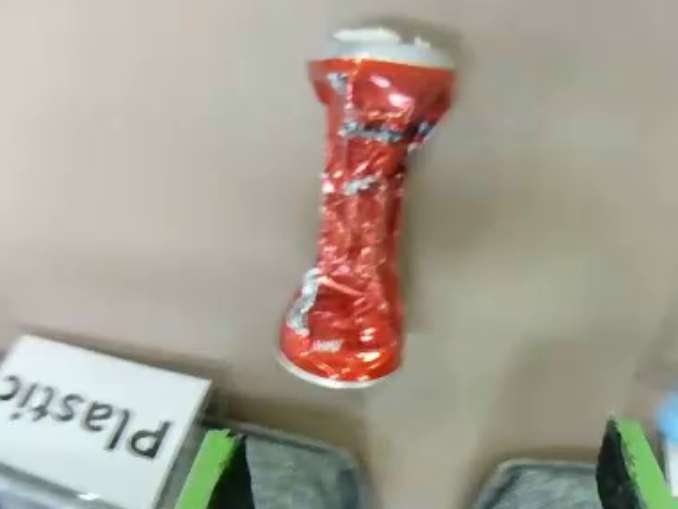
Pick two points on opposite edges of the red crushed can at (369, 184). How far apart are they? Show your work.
True size ~ 13.0 cm
Opposite edges: (347, 387), (387, 29)
Size in pixels = sqrt((387 - 347)**2 + (387 - 29)**2) = 360 px
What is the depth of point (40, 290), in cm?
29.7
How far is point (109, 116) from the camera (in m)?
0.26
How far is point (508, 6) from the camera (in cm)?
22.8
